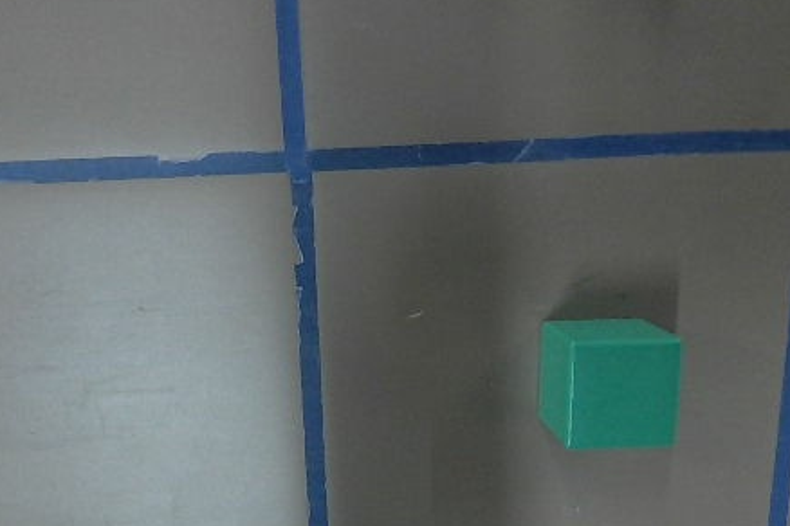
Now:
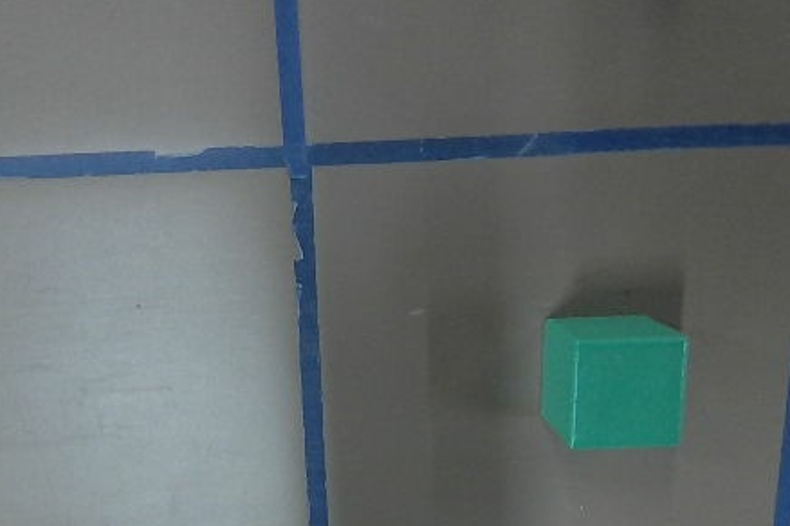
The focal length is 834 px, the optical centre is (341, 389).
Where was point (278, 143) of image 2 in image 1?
[279, 148]
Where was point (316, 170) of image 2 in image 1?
[316, 175]
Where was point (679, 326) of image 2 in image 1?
[674, 329]
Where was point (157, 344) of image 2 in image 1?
[160, 346]
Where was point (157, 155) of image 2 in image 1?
[160, 160]
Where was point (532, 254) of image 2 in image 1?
[529, 258]
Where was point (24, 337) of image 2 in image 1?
[28, 339]
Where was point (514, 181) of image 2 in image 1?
[512, 185]
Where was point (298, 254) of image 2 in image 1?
[299, 258]
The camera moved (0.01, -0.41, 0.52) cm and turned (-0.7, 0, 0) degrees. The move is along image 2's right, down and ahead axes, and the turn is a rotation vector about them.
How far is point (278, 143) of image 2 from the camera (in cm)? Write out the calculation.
In image 1: (279, 148)
Lens distortion: small
Corrected for the turn = (279, 148) rotated by (0.7, 0, 0) degrees = (279, 137)
Parallax in y = 137 - 143 = -6 px, too small to triangulate
Estimated depth: about 37.4 cm
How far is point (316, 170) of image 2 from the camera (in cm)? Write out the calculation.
In image 1: (316, 175)
Lens distortion: small
Corrected for the turn = (316, 175) rotated by (0.7, 0, 0) degrees = (316, 164)
Parallax in y = 164 - 170 = -6 px, too small to triangulate
Estimated depth: about 37.8 cm
